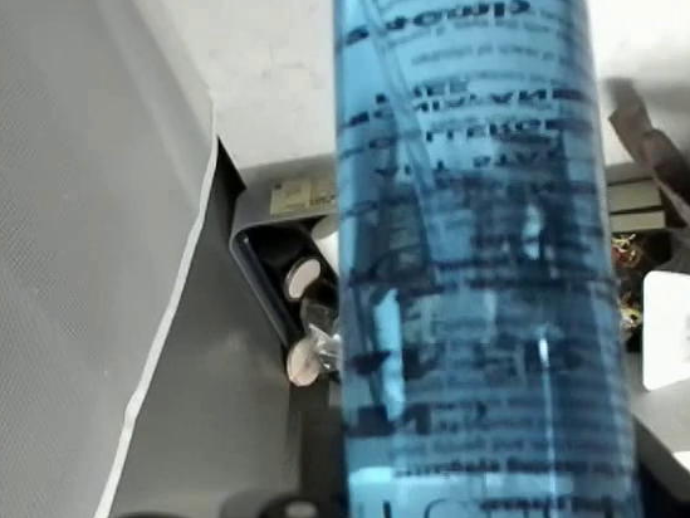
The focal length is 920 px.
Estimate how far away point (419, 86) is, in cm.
15.0
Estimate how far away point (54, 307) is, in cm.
44.3
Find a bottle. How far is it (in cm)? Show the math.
Location: (487, 402)
Endpoints: (340, 300), (611, 273)
Apparent size = √((611 − 340)² + (300 − 273)²) = 272 px
Actual size ≈ 4.3 cm
Depth = focal length × actual size / apparent size = 920 × 4.3 / 272 = 14.5 cm
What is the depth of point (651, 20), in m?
0.580
